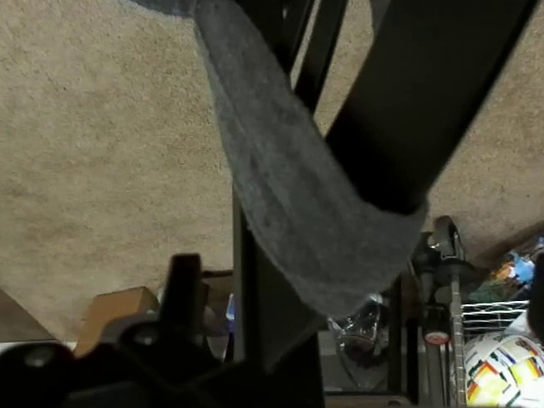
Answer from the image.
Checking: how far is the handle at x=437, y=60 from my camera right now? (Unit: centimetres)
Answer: Approx. 12.8 cm.
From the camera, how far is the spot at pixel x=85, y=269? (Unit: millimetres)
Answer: Approx. 1841 mm.
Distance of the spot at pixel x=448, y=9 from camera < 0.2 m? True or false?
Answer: True.
